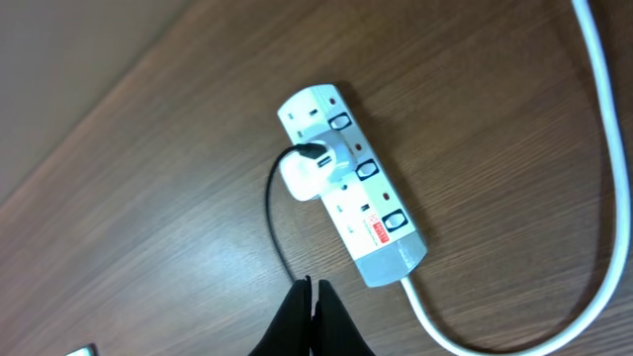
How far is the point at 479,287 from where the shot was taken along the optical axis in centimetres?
28.5

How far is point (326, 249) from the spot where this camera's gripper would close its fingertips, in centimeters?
25.2

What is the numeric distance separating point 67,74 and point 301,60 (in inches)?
12.68

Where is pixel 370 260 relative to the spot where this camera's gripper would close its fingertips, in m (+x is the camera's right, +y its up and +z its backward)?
(0.054, -0.043, -0.205)

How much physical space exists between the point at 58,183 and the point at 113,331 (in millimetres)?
257

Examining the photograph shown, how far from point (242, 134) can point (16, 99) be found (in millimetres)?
314

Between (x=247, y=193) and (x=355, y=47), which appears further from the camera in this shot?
(x=247, y=193)

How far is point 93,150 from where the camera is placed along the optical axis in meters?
0.49

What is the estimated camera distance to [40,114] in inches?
18.11

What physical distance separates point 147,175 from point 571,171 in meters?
0.48

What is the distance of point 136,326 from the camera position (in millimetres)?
450

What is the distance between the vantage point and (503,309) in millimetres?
278

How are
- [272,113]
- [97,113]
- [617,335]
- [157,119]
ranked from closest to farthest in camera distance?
1. [617,335]
2. [272,113]
3. [157,119]
4. [97,113]

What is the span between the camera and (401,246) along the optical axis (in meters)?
0.29

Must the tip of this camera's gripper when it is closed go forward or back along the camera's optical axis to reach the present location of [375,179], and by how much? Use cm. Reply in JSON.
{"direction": "forward", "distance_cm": 20.8}

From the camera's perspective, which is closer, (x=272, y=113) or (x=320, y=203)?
(x=320, y=203)

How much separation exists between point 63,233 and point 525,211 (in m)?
0.64

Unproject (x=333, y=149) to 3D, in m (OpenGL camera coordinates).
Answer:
(0.018, 0.024, -0.280)

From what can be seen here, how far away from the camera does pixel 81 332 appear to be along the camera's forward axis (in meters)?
0.50

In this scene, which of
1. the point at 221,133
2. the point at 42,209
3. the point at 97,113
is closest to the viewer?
the point at 221,133

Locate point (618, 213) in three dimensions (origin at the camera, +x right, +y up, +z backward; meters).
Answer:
(0.238, -0.028, -0.248)

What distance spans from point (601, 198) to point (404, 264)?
6.47 inches

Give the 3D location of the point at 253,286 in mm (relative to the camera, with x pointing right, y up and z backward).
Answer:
(-70, -128, -377)

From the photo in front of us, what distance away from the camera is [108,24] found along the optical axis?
1.282 ft

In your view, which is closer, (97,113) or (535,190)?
(535,190)

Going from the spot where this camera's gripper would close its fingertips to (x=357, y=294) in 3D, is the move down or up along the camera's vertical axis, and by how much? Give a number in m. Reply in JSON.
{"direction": "down", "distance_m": 0.086}

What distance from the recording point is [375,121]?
324mm
